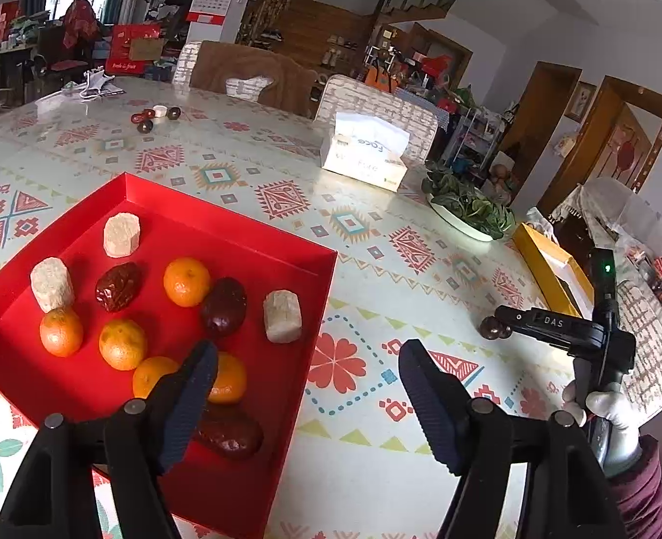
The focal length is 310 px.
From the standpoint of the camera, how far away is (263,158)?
1.477ft

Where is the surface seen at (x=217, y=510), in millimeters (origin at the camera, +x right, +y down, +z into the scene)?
(-60, 135, 122)

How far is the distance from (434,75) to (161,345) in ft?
11.130

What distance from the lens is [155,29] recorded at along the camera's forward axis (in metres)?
1.688

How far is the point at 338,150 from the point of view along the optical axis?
0.463m

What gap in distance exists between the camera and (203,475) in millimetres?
134

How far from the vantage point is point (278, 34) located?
288.7cm

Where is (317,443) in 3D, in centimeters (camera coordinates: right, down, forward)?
(-0.7, 11.5, 17.9)

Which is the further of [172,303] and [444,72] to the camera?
[444,72]

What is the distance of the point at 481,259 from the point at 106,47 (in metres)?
3.830

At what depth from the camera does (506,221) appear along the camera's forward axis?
1.739ft

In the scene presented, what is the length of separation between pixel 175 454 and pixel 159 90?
81.8 cm

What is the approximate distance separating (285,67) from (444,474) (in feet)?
3.389

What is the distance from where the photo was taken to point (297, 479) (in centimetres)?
15.6

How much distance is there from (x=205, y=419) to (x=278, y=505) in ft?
0.230

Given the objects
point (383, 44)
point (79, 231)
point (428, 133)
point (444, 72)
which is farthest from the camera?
point (444, 72)

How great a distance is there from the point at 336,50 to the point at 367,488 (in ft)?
12.724

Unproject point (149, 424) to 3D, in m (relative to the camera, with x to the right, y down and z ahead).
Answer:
(-0.046, 0.041, 0.062)

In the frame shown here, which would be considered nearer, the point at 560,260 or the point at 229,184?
the point at 229,184

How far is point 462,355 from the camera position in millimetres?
288

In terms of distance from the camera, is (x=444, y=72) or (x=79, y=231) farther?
(x=444, y=72)

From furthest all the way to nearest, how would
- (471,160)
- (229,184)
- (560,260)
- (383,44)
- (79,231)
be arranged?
(471,160)
(383,44)
(560,260)
(229,184)
(79,231)

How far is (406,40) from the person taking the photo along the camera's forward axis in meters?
2.666
